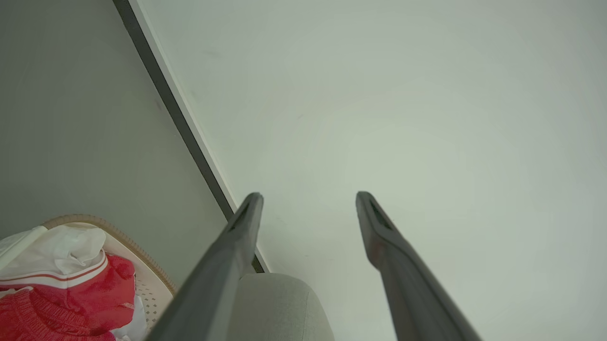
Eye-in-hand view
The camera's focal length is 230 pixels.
The distance between the lens and the point at <261, 245> is 95 centimetres.
The distance between the lens and the point at <369, 218> is 9 centimetres.
The distance between the lens and the point at <68, 219> is 29 centimetres.
